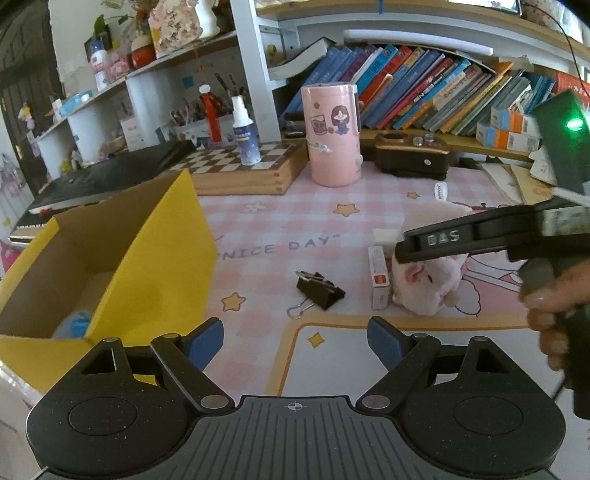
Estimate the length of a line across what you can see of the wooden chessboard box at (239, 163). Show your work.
Physical size ≈ 8.1 cm
Endpoints: (238, 146), (242, 195)
Apparent size = √((242 − 238)² + (195 − 146)²) = 49 px
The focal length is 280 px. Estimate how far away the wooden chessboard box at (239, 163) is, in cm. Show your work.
Depth = focal length × physical size ÷ apparent size = 280 × 8.1 ÷ 49 = 46.3 cm
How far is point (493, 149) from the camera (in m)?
0.41
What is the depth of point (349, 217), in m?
0.36
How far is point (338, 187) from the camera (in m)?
0.42
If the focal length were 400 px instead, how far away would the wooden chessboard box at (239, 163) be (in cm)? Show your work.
Depth = focal length × physical size ÷ apparent size = 400 × 8.1 ÷ 49 = 66.1 cm
